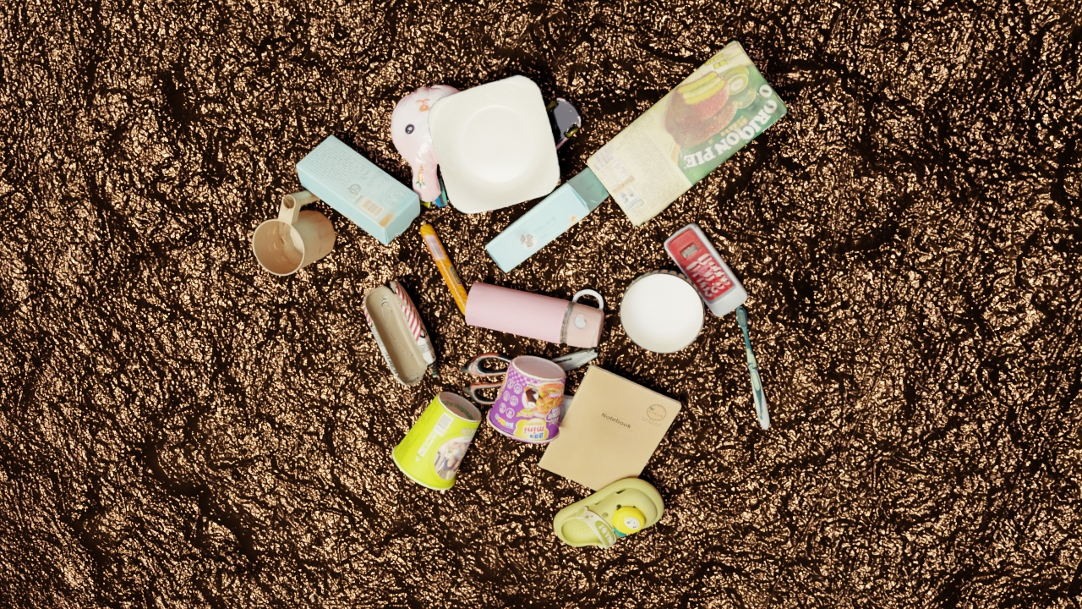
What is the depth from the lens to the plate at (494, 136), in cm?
105.6
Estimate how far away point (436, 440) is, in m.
1.160
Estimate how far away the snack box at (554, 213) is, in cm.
106.8
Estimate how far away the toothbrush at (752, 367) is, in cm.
111.1
